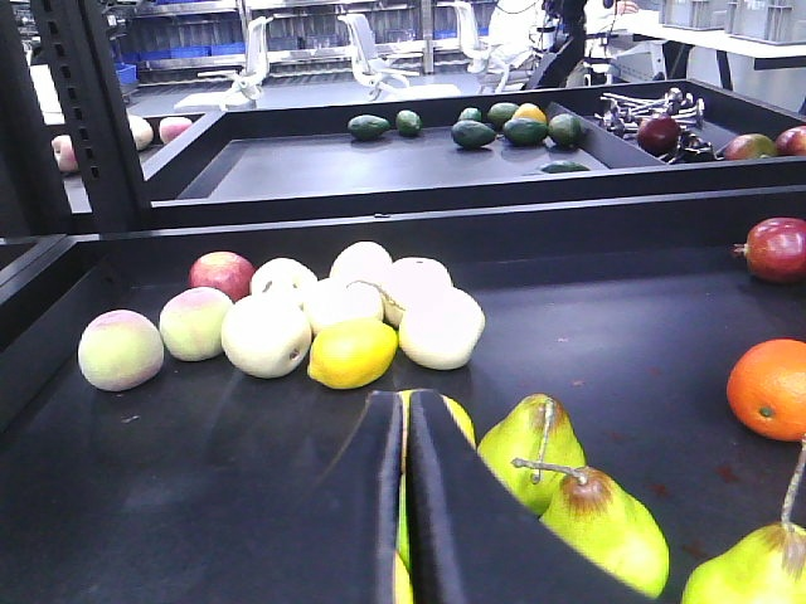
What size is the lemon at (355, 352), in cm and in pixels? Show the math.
Physical size ≈ 8.1 cm
Endpoints: (310, 352), (394, 352)
Size in the image = 394 − 310 = 84 px
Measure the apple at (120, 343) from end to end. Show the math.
Physical size ≈ 8.0 cm
Endpoints: (120, 310), (120, 390)
Size in the image = 390 − 310 = 80 px
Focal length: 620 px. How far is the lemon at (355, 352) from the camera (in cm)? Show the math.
Depth = focal length × physical size ÷ size in the image = 620 × 8.1 ÷ 84 = 59.8 cm
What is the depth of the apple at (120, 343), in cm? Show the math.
Depth = focal length × physical size ÷ size in the image = 620 × 8.0 ÷ 80 = 62.0 cm
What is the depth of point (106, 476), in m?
0.518
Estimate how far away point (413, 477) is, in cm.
9.9
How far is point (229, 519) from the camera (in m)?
0.466
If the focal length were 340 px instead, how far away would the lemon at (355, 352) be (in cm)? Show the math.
Depth = focal length × physical size ÷ size in the image = 340 × 8.1 ÷ 84 = 32.8 cm
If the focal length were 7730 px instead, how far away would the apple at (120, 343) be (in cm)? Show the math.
Depth = focal length × physical size ÷ size in the image = 7730 × 8.0 ÷ 80 = 773.0 cm
